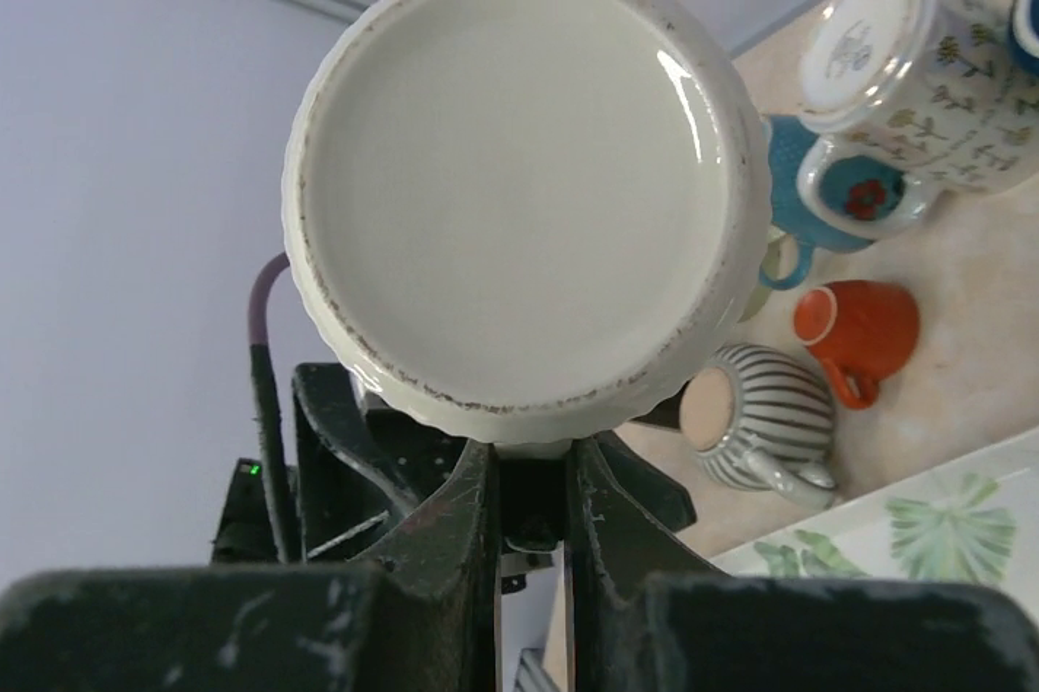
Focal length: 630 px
<question>Let me know whether the orange mug exceeds 0.052 meters in width.</question>
<answer>yep</answer>
